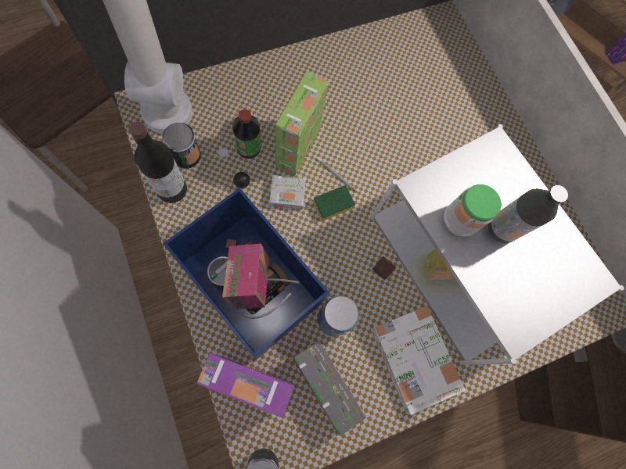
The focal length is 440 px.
Estimate the distance between the camera and the spot at (582, 323). (in centimeters) No need to be exact.
~112 centimeters
Is the pen @ (336, 173) located more distant from the camera compared to the jar @ (472, 210)? (yes/no)
Yes
Could you estimate how far the bottle @ (157, 165) is from the camera, in centimeters? No need to be exact.
~94 centimeters
closest to cam between the spot at (451, 147) and the spot at (300, 123)?
The spot at (300, 123)
distance camera the can @ (182, 144)
(in centimeters) No need to be exact.
~105 centimeters
Give me the depth of the spot at (280, 277). (in centimeters) No need to be exact.
~103 centimeters
